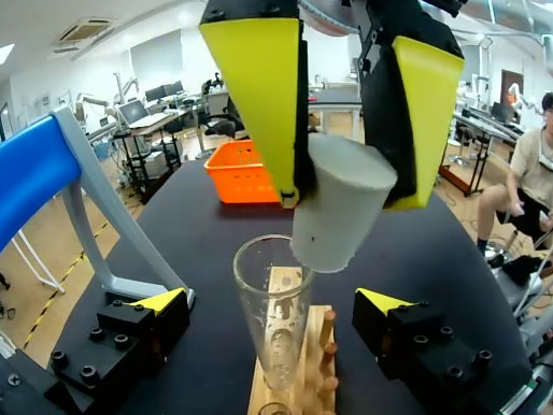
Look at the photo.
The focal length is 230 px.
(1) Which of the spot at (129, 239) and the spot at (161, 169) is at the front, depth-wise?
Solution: The spot at (129, 239)
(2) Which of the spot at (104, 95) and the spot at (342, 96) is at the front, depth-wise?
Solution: The spot at (342, 96)
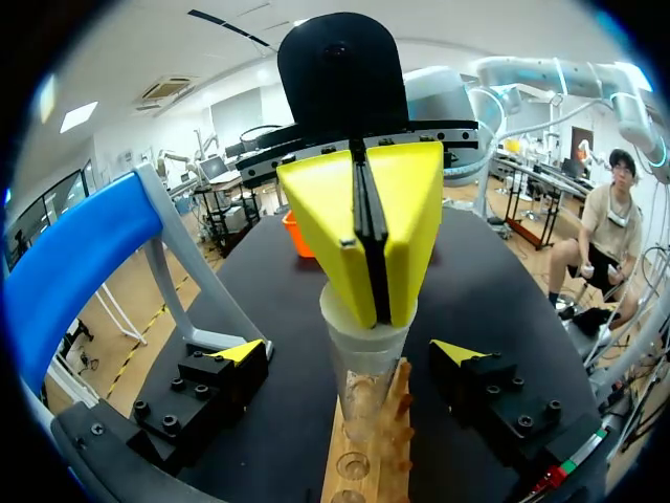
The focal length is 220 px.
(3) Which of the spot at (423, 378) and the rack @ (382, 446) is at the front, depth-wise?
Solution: The rack @ (382, 446)
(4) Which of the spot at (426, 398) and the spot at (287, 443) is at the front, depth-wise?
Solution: The spot at (287, 443)
